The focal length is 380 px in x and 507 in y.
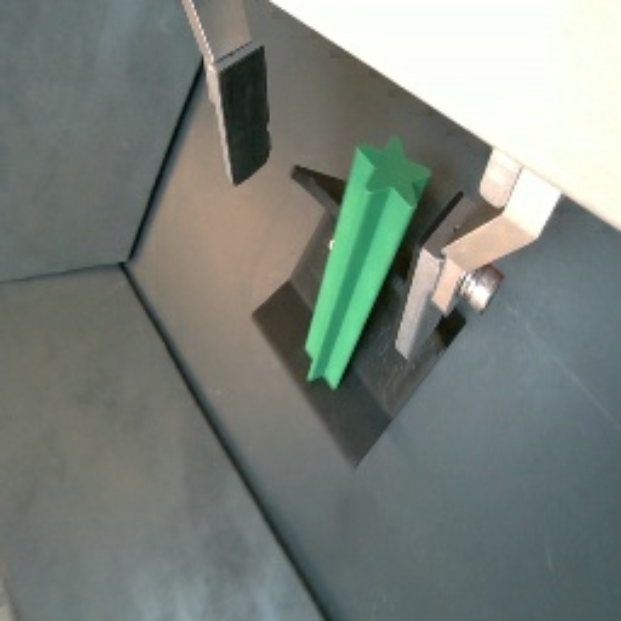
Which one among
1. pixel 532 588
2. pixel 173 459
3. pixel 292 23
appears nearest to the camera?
pixel 532 588

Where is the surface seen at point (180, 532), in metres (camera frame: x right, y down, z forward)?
(-0.114, 0.155, 0.349)

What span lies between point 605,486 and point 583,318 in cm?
7.7

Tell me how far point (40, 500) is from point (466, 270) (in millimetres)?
413

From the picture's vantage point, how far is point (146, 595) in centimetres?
33.2

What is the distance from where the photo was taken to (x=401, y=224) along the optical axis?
169 millimetres

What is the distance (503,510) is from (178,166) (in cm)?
36.3

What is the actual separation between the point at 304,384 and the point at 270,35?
0.220 meters

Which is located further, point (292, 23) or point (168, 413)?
point (168, 413)

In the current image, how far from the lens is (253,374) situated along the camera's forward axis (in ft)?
1.177

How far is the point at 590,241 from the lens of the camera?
8.66 inches

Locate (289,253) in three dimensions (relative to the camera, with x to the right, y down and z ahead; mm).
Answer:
(-12, -37, 326)

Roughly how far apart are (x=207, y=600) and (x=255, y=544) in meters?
0.053

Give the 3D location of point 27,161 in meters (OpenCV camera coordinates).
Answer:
(-0.275, -0.111, 0.373)

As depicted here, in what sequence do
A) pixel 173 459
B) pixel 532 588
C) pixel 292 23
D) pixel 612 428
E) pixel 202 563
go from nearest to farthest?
1. pixel 612 428
2. pixel 532 588
3. pixel 292 23
4. pixel 202 563
5. pixel 173 459

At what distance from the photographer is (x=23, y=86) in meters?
0.345

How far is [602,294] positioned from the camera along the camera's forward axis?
0.219 meters

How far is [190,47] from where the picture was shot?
0.341 metres

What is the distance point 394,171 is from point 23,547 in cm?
40.2

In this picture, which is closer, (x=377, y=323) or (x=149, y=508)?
(x=377, y=323)

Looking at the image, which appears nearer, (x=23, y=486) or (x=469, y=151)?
(x=469, y=151)

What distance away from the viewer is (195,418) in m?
0.384

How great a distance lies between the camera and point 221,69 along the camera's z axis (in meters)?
0.132
